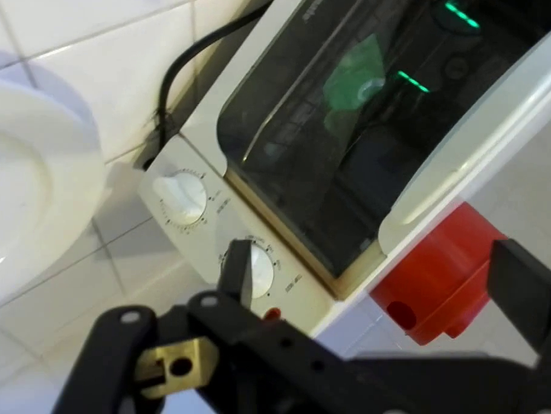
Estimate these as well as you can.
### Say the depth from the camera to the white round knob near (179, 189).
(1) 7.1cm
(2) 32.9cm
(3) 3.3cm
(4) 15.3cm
2

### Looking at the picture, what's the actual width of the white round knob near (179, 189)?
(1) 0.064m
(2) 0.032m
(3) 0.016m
2

